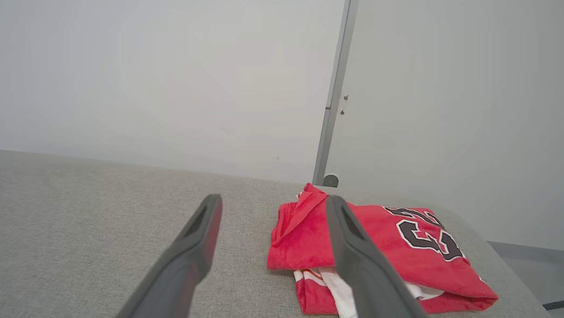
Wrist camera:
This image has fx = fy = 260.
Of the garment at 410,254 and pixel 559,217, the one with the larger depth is pixel 559,217.
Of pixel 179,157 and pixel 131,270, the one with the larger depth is pixel 179,157.
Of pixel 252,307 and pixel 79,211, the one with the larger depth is pixel 79,211.
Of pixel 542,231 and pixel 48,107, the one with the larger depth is pixel 542,231.
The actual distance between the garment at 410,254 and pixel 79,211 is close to 39.5 cm.
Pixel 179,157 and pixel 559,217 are 106.5 cm apart.
